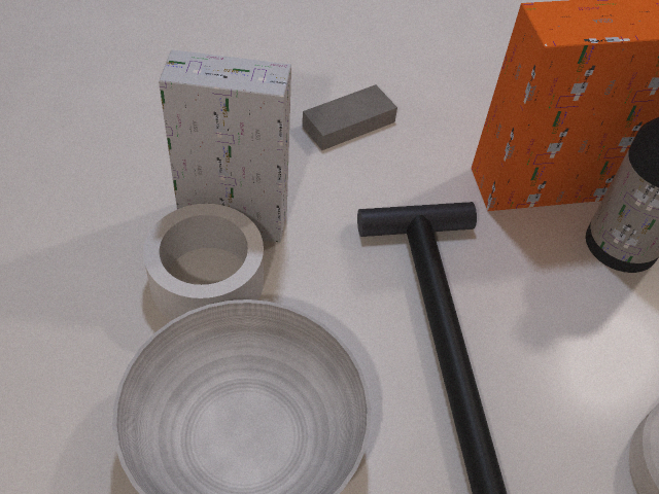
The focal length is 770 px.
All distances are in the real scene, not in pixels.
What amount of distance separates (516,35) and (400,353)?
289 millimetres

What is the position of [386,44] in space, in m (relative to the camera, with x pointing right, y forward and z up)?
(0.068, 0.920, 0.242)

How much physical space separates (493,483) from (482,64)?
51.9cm

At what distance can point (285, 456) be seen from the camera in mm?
593

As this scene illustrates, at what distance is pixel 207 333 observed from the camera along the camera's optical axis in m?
0.621

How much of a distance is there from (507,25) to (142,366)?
637mm

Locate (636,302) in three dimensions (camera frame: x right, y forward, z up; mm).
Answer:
(280, 711, -50)

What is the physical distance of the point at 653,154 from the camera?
0.634 meters

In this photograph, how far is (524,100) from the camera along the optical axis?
656mm

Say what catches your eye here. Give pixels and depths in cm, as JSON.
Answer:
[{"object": "bowl", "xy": [242, 404], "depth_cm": 61.7}, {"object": "box", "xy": [229, 134], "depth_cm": 62.1}]

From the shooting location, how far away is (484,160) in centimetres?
76.1

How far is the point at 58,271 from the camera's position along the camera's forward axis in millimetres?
690

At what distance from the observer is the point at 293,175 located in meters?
0.781

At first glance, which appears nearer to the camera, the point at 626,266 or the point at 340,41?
the point at 626,266

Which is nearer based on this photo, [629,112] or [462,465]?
[462,465]

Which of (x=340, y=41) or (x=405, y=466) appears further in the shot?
(x=340, y=41)

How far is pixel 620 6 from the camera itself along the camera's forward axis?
0.648 m

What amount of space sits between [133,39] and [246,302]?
438 millimetres
